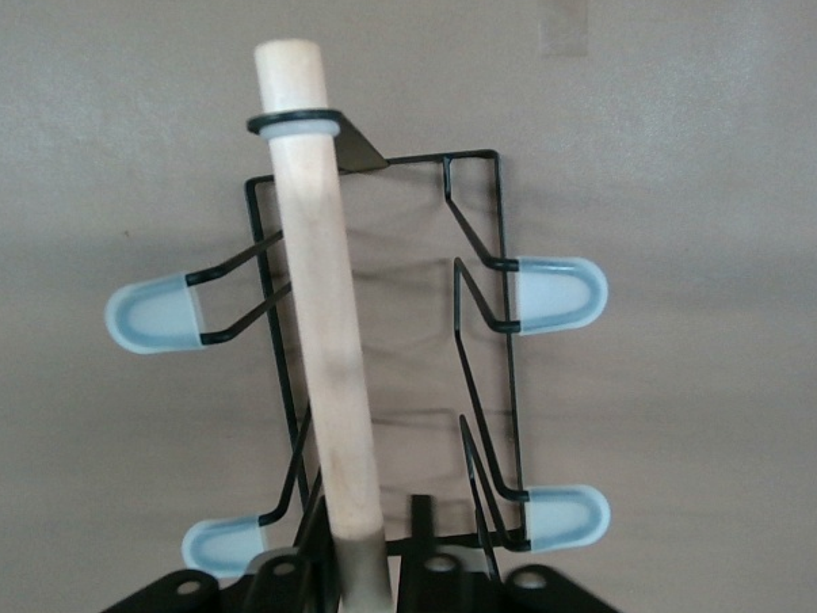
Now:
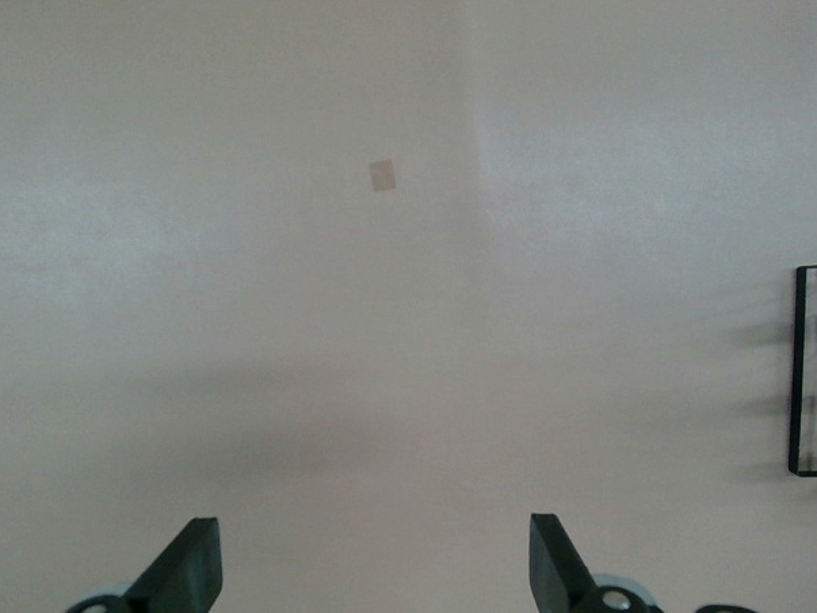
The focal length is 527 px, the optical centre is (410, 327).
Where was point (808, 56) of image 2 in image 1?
out of view
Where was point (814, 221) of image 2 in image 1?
out of view
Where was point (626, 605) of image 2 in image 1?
on the gripper
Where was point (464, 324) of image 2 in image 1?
[669, 345]
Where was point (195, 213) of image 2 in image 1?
[166, 64]
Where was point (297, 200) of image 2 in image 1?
[380, 58]
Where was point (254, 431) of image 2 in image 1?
[257, 490]
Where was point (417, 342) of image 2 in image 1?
[577, 368]
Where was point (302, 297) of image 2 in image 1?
[370, 261]
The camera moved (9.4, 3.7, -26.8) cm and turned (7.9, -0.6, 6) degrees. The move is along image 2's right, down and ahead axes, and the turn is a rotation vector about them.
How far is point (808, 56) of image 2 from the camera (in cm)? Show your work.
In image 1: out of view, so can't triangulate
Depth by eye: about 52.0 cm
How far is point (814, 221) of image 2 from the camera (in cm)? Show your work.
In image 1: out of view, so can't triangulate
Depth by eye: about 53.8 cm
